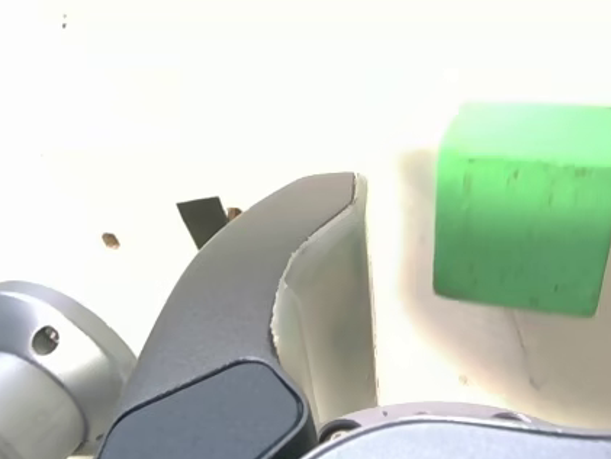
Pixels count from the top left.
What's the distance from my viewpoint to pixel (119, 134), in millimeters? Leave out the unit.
209
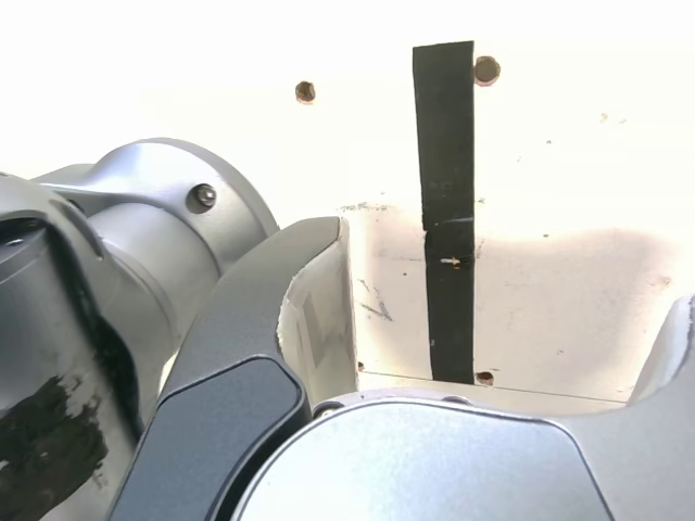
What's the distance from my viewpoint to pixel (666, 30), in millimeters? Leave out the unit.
121
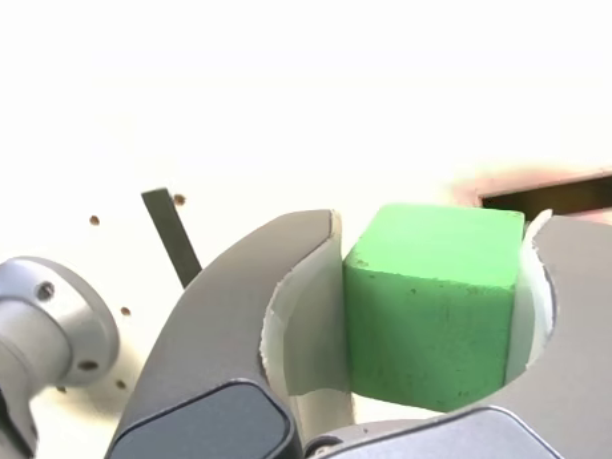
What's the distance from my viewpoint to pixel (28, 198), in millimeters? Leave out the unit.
343
